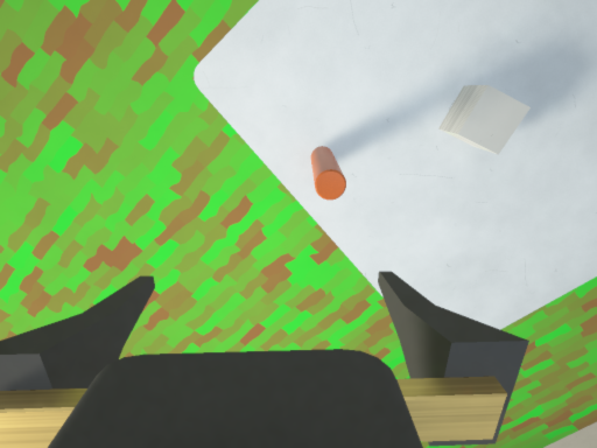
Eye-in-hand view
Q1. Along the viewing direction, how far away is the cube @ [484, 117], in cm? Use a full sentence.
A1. The cube @ [484, 117] has a depth from the camera of 22.6cm.

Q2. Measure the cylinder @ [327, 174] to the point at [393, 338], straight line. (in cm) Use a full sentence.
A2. The actual distance between the cylinder @ [327, 174] and the point at [393, 338] is close to 23.7cm.

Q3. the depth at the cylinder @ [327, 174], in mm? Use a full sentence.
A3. The camera is separated from the cylinder @ [327, 174] by 190mm.

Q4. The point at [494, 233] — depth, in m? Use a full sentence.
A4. The range from the camera to the point at [494, 233] is 0.299m.

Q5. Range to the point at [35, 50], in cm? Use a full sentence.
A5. Looking through the camera, the point at [35, 50] is about 24.4cm away.

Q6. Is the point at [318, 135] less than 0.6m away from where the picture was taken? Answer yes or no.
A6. Yes.

